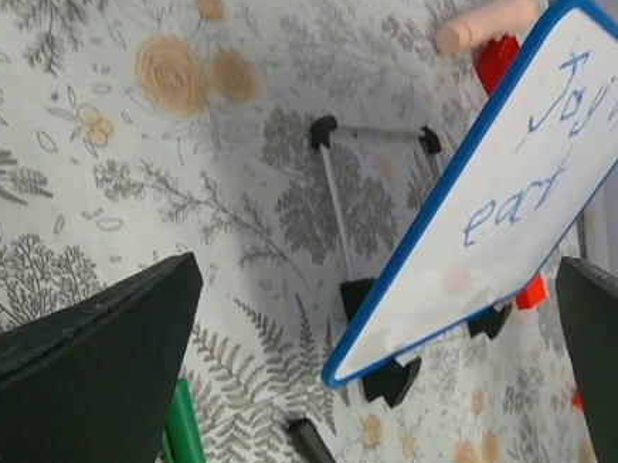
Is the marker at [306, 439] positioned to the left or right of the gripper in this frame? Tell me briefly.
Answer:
Confirmed: left.
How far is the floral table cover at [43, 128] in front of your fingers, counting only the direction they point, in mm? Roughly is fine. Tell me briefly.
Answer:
83 mm.
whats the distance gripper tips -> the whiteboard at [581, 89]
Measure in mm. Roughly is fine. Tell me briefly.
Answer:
The fingertips are 195 mm from the whiteboard at [581, 89].
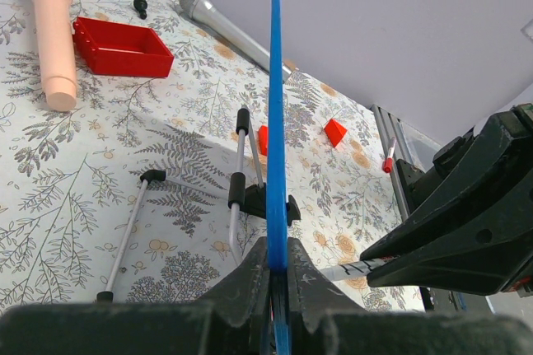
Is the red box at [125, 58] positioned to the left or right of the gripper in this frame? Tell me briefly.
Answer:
Confirmed: left.
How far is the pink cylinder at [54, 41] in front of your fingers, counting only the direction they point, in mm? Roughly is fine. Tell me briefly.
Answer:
276 mm.
